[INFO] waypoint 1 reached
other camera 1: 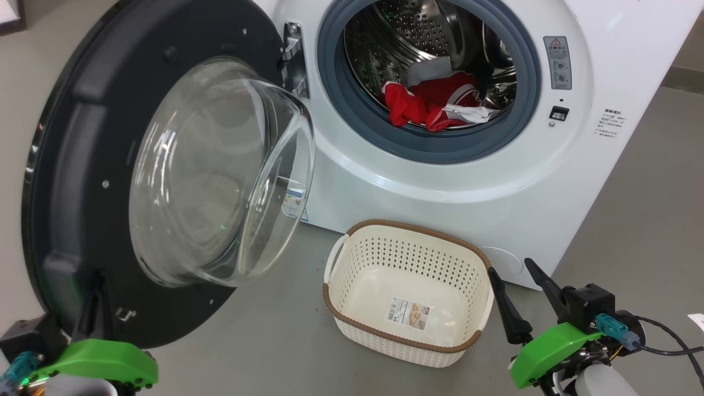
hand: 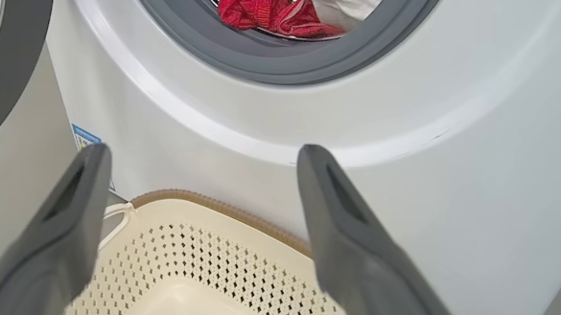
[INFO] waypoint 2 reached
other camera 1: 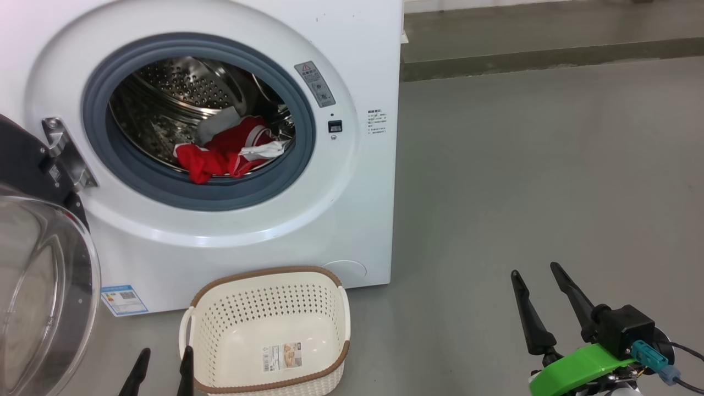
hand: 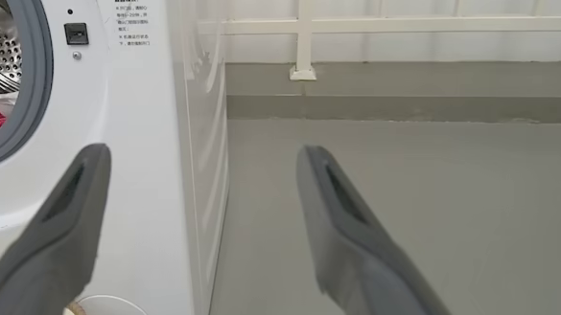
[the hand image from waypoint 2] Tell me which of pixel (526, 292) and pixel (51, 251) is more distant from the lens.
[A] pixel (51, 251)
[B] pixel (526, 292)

B

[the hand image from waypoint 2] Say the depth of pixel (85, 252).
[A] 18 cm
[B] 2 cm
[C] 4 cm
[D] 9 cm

D

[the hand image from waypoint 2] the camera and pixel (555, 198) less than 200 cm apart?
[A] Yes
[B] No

A

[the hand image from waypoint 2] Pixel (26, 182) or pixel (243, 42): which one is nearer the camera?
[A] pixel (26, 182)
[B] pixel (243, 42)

A

